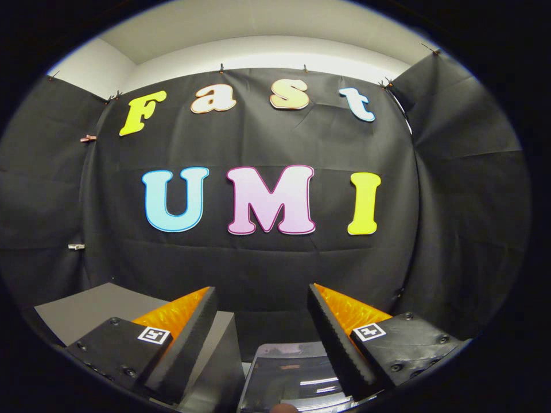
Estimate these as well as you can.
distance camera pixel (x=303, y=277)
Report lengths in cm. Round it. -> approximately 74 centimetres
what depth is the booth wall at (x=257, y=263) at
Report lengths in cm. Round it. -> approximately 73 centimetres
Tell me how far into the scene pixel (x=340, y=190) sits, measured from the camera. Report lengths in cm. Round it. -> approximately 77 centimetres
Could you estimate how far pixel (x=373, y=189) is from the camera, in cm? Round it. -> approximately 77 centimetres
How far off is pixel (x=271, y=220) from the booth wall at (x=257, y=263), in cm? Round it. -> approximately 21 centimetres
